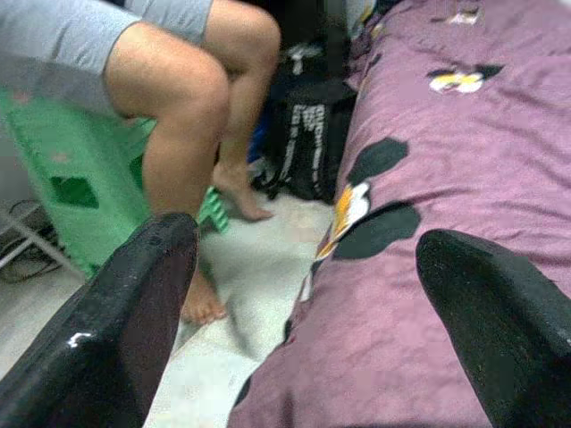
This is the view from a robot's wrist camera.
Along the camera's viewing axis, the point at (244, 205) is 1.04 m out.
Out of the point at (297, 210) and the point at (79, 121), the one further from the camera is the point at (297, 210).
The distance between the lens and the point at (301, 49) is 1.04 m.
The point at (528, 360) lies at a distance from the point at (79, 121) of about 0.77 m.
